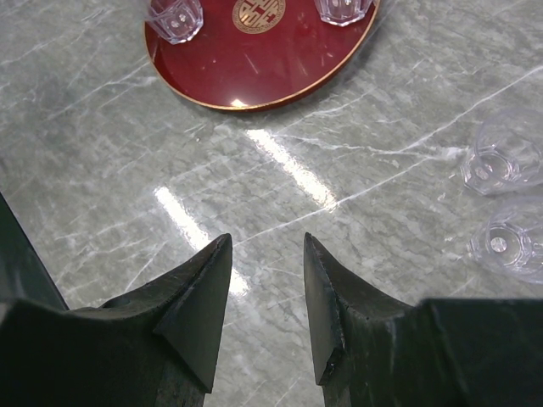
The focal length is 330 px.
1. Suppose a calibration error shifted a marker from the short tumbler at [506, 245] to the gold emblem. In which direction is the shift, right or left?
Left.
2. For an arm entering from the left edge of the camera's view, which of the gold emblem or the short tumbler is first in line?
The gold emblem.
